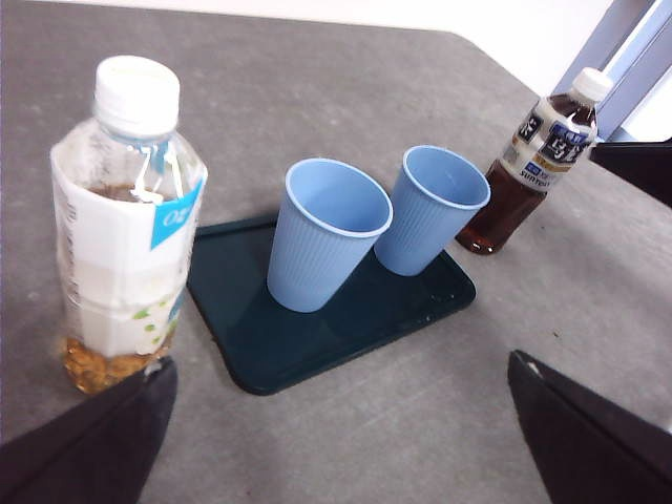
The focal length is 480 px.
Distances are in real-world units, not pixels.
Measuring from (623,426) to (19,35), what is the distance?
0.66m

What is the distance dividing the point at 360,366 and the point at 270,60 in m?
0.49

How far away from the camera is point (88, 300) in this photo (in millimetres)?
233

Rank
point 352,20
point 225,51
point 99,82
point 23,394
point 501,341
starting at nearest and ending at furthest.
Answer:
1. point 99,82
2. point 23,394
3. point 501,341
4. point 225,51
5. point 352,20

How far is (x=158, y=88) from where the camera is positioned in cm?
18.2

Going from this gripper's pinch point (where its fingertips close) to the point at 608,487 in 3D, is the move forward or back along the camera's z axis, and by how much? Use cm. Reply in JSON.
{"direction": "back", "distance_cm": 4.1}

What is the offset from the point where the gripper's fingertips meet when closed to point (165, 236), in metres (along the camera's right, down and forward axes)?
(-0.080, -0.037, 0.089)

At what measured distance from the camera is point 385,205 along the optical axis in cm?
35.9

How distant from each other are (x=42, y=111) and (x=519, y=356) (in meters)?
0.50

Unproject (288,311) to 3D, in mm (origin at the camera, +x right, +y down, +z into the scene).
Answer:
(-46, 48, 392)

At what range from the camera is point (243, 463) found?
1.005ft

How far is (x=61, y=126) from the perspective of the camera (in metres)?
0.45

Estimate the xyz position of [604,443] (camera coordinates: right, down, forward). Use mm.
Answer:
(45, 33, 82)

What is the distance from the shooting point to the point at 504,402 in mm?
411

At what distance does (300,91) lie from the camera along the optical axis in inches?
25.83

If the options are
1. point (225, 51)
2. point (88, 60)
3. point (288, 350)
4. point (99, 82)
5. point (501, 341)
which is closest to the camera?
point (99, 82)

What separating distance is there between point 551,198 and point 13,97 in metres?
0.67

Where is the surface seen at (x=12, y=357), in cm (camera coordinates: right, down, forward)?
(-20.9, 6.6, 30.1)

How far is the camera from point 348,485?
1.048 feet

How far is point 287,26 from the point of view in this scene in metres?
0.79

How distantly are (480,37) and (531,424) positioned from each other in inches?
48.11

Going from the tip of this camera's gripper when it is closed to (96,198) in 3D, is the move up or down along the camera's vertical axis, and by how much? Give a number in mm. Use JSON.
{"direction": "up", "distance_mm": 51}

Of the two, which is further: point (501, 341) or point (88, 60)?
point (88, 60)

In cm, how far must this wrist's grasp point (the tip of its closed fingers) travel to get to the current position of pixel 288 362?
24.7

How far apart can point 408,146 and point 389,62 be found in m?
0.26

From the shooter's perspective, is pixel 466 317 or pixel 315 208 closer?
pixel 315 208

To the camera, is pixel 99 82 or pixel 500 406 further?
pixel 500 406
